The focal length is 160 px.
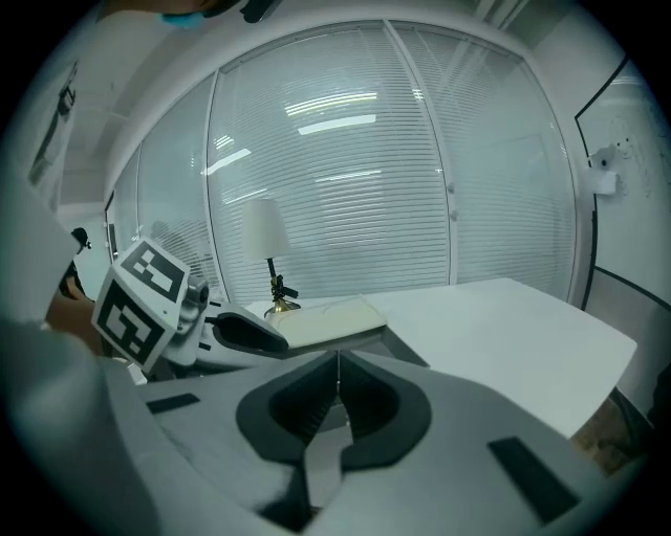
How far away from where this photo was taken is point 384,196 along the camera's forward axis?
561mm

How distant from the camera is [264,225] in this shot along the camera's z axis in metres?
0.42

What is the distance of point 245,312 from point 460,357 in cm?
37.7

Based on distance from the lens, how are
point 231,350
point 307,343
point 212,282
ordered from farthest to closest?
point 212,282 → point 307,343 → point 231,350

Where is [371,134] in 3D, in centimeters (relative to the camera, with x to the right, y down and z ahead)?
(13.9, -54.3, 50.7)

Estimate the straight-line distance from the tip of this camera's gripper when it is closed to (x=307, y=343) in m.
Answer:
0.17

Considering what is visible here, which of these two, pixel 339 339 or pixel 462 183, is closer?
pixel 339 339

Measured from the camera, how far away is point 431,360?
0.829 feet

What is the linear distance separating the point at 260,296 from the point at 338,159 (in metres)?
0.72

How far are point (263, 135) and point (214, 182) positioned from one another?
1.147ft

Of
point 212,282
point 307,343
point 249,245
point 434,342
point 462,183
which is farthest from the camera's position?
point 212,282

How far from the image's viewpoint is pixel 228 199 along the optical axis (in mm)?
649

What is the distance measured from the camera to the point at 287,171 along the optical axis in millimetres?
587

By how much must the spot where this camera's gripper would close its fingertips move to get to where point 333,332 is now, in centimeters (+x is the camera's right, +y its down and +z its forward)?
(0.2, 6.0, 17.2)

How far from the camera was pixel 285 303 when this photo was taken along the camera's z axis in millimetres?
524

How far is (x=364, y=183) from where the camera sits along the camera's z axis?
0.56 m

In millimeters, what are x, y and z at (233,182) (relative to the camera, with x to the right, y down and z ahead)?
(-499, -426, 627)

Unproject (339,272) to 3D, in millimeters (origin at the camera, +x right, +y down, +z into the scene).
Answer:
(10, 9, 654)

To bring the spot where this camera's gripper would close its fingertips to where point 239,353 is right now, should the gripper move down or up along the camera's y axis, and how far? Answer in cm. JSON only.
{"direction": "down", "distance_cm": 2.7}

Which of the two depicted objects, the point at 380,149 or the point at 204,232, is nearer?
the point at 380,149

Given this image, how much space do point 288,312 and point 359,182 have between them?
52.4cm

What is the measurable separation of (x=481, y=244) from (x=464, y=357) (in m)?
0.55

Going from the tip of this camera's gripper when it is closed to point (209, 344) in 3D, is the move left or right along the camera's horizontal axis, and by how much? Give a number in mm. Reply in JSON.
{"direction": "left", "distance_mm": 111}

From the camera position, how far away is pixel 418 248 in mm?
583

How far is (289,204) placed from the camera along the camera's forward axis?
0.62 meters

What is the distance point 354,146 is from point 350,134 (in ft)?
0.19

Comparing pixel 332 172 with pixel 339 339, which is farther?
pixel 332 172
